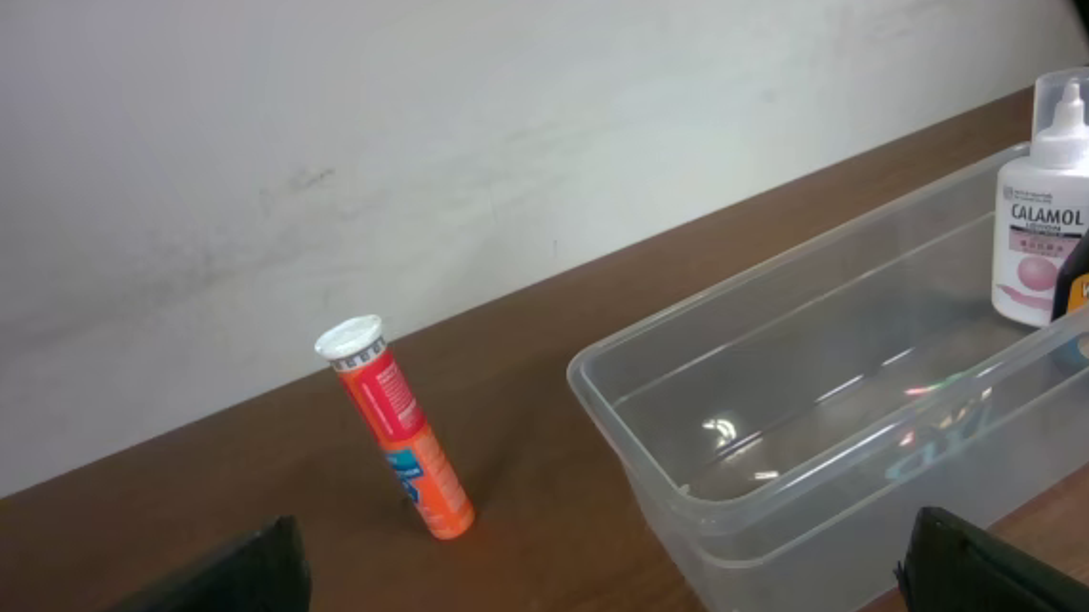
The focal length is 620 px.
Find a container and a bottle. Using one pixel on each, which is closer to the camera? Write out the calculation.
Container: at (828, 399), depth ≈ 36.8 cm
Bottle: at (1049, 182), depth ≈ 32.0 cm
Depths: 32.0 < 36.8
Closer to the camera: bottle
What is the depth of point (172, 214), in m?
0.510
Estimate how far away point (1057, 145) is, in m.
0.314
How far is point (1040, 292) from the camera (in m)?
0.350
